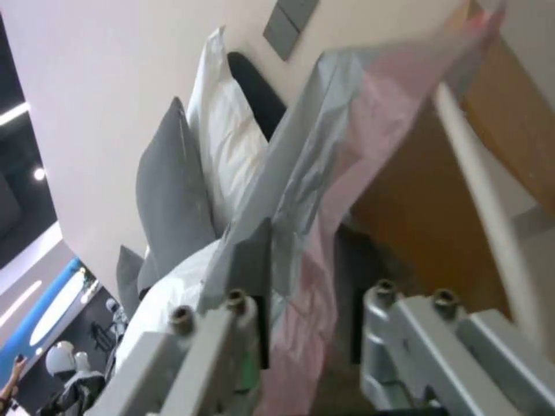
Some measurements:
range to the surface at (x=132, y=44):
112 cm.
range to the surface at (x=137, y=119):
137 cm.
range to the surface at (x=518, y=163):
37 cm.
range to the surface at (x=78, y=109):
159 cm.
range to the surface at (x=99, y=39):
121 cm.
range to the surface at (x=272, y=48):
83 cm.
